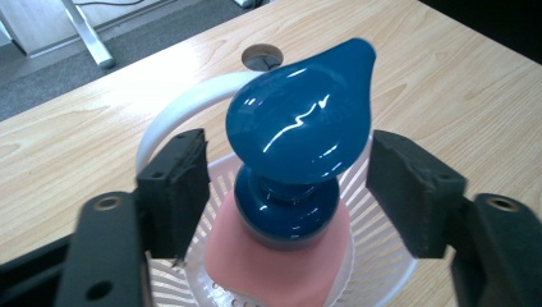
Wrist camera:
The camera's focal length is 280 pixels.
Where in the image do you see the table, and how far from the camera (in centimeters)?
(449,83), 30.5 cm
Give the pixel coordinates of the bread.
Not in frame
